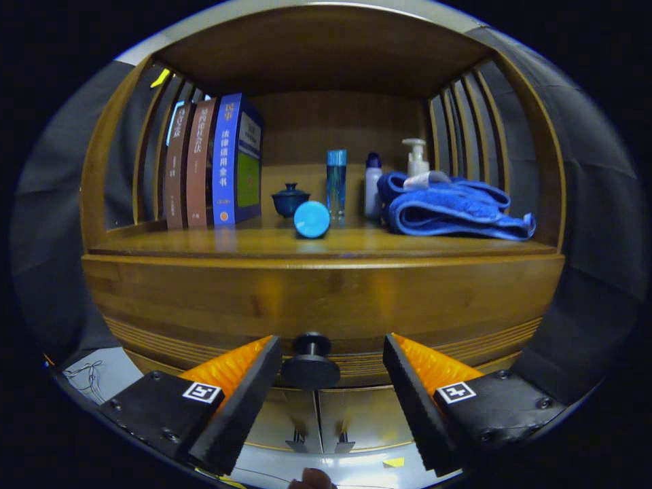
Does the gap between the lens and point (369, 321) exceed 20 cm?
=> no
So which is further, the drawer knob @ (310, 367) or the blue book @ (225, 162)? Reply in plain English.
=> Of the drawer knob @ (310, 367) and the blue book @ (225, 162), the camera is farther from the blue book.
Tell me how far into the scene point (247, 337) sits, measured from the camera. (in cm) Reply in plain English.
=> In this image, the depth of point (247, 337) is roughly 14.5 cm.
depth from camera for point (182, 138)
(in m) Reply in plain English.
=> Point (182, 138) has a depth from the camera of 0.270 m.
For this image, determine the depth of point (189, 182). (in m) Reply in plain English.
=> The camera sees point (189, 182) at a depth of 0.302 m.
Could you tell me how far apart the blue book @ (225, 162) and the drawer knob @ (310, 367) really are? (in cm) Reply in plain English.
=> The drawer knob @ (310, 367) lies at a distance from the blue book @ (225, 162) of about 33.4 cm.
